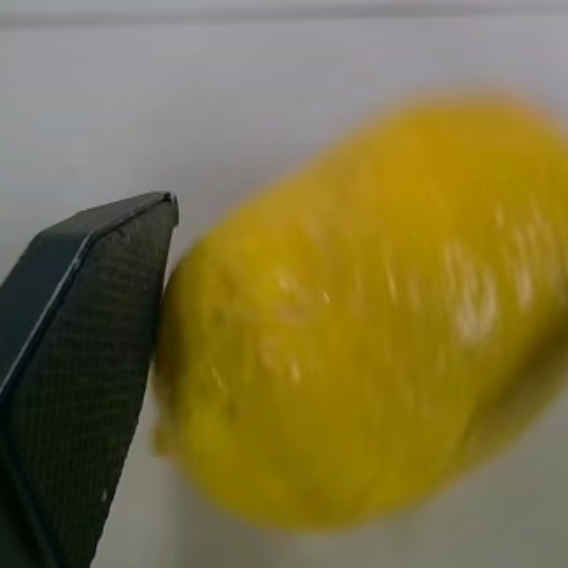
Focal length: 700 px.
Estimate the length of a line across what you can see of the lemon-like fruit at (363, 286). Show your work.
True size ≈ 4.3 cm
Opposite edges: (289, 175), (478, 458)
Size in pixels = √((478 - 289)² + (458 - 175)²) = 340 px
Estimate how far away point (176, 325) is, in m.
0.08
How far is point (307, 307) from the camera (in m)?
0.08
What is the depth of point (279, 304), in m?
0.08
